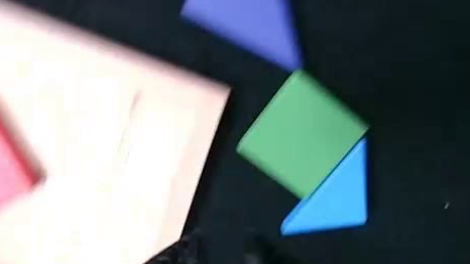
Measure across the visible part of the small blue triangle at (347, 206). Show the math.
Real size ~ 2.6 cm
Edge pixels: (321, 182), (364, 223)
Apparent size = sqrt((364 - 321)**2 + (223 - 182)**2) = 59 px
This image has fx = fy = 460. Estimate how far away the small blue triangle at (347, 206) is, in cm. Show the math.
Distance from the camera = focal length * real size / apparent size = 460 * 2.6 / 59 = 20.3 cm
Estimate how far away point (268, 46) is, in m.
0.178
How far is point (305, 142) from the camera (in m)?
0.185
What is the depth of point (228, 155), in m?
0.193
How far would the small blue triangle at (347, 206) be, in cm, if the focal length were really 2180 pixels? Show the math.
Distance from the camera = focal length * real size / apparent size = 2180 * 2.6 / 59 = 96.1 cm
